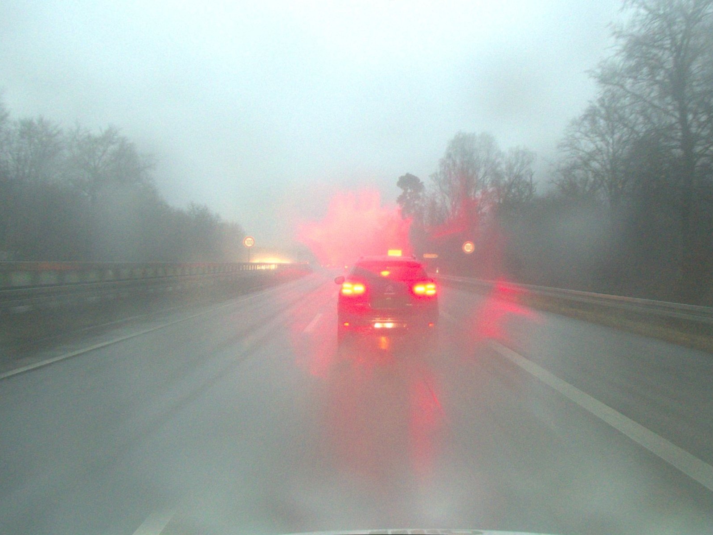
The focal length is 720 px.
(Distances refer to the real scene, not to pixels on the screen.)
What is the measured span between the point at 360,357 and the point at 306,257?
3693 centimetres

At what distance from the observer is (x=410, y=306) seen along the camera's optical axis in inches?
451

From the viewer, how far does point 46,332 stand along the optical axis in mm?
13016

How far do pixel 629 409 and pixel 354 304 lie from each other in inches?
196

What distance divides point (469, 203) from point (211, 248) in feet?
56.3

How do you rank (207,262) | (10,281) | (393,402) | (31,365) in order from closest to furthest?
(31,365), (393,402), (10,281), (207,262)

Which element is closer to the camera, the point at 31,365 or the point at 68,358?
the point at 31,365

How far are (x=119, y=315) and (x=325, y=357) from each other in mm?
8706

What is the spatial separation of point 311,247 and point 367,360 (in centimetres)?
3685

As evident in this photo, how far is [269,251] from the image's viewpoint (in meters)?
47.8

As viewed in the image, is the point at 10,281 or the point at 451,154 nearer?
the point at 10,281

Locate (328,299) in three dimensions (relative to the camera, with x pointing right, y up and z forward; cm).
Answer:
(-45, -49, 1155)

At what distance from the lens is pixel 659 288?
88.5 ft

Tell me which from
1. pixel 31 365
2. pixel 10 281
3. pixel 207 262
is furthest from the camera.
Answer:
pixel 207 262

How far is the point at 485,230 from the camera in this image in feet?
156

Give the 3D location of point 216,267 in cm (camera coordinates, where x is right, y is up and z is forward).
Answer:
(-913, -2, 4746)

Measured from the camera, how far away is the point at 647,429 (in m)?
6.72

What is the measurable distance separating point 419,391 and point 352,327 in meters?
1.44

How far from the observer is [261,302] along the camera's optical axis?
47.8 meters

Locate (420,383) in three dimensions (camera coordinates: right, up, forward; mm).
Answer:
(1021, -1765, 11522)

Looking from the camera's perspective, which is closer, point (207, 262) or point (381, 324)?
point (381, 324)

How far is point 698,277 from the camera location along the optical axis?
74.1 feet

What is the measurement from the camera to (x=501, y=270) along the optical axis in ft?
155
